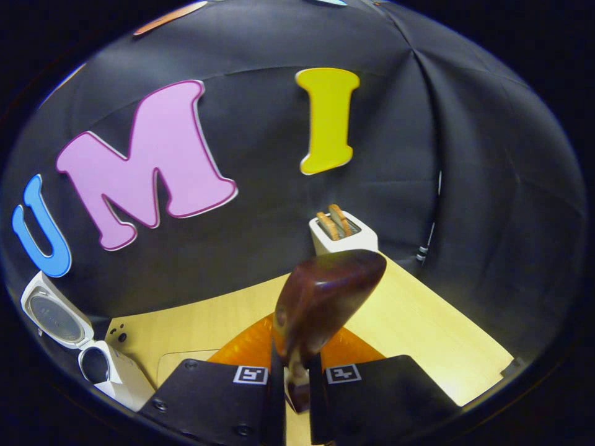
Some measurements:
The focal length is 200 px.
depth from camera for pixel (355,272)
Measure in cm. 6.4
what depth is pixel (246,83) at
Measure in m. 0.273
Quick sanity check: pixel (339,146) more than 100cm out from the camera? nope
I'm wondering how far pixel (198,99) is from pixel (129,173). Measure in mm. 203
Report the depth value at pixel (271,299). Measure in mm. 526
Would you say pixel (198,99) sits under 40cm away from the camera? yep
